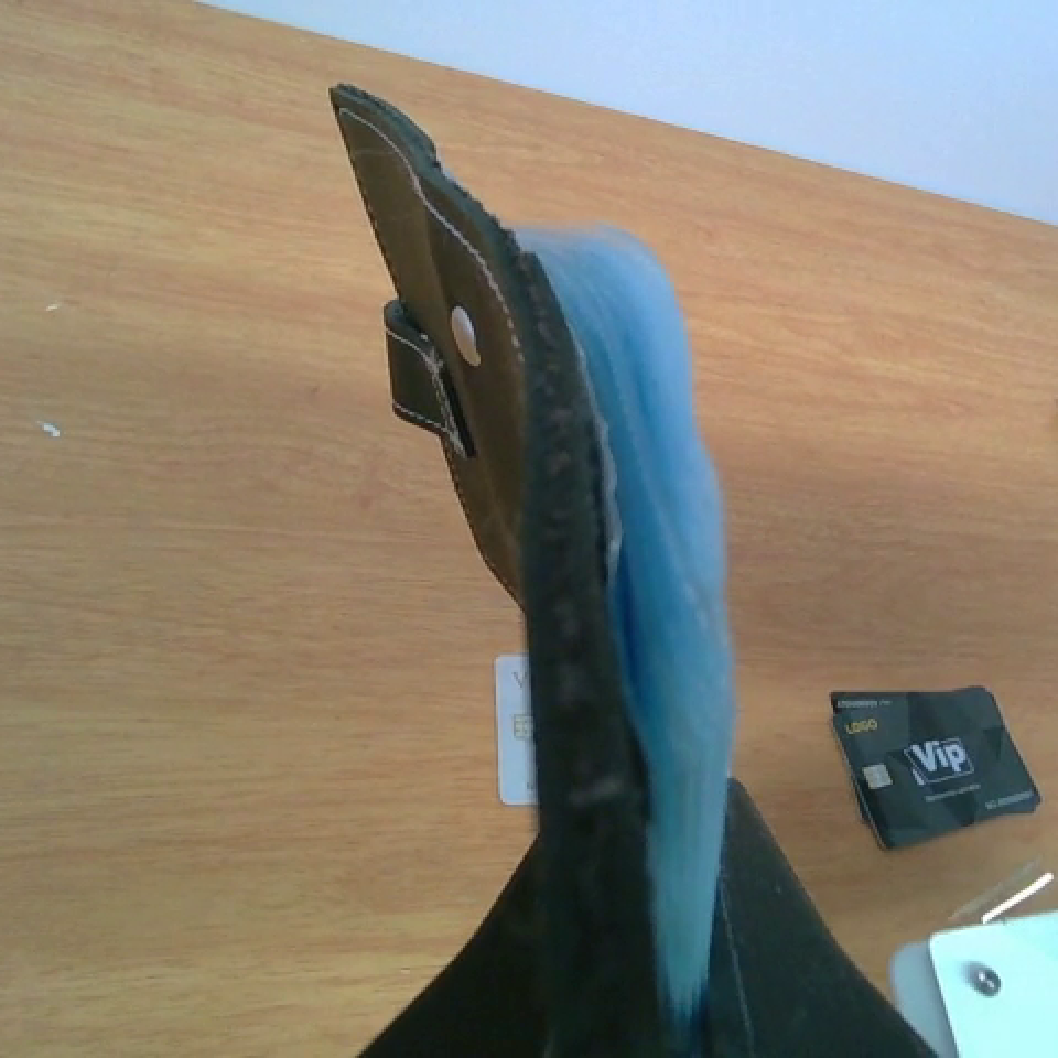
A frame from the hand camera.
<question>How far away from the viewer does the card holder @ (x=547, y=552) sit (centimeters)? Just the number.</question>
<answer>6.4</answer>
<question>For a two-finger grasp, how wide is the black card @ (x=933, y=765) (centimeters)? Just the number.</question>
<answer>5.7</answer>
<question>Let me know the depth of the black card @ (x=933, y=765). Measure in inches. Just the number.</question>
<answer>13.7</answer>
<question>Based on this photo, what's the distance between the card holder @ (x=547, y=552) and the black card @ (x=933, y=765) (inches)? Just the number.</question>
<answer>12.8</answer>
